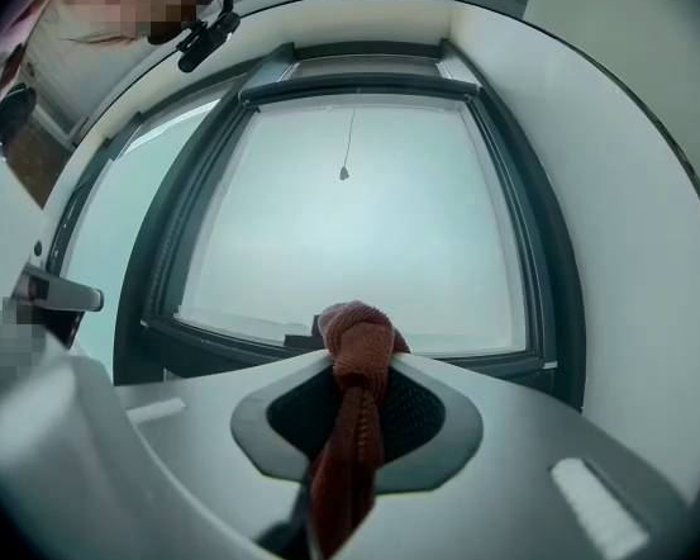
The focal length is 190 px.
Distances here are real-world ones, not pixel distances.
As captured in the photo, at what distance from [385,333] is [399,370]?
0.060 ft

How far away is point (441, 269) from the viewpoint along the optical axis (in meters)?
0.362

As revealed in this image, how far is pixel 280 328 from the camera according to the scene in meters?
0.367

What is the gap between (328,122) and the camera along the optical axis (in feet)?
1.613

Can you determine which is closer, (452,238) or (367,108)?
(452,238)

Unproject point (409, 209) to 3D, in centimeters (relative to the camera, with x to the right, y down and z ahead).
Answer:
(13.3, -15.7, 39.6)

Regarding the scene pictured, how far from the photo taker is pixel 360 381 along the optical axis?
0.265ft

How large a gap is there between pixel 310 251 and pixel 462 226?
0.342 meters

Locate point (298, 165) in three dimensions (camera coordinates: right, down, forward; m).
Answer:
(-0.146, -0.309, 0.459)

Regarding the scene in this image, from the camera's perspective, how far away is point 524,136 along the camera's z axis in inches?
10.96

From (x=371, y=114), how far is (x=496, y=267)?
1.921ft

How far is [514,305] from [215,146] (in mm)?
871

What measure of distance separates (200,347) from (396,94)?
32.20 inches

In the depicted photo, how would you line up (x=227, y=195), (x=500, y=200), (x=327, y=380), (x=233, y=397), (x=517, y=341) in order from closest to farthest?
1. (x=233, y=397)
2. (x=327, y=380)
3. (x=517, y=341)
4. (x=500, y=200)
5. (x=227, y=195)

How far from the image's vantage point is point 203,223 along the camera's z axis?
445 mm

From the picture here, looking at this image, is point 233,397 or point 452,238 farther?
point 452,238

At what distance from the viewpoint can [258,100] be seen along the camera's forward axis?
463 millimetres

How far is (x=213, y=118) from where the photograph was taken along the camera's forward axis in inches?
16.36

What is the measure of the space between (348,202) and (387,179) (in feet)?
0.381

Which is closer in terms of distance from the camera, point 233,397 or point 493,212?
point 233,397

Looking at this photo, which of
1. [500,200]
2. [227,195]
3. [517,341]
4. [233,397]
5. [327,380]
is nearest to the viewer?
[233,397]

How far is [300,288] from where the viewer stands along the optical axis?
38.3 centimetres

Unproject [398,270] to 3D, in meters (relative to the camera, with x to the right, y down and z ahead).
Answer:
(0.095, -0.018, 0.370)
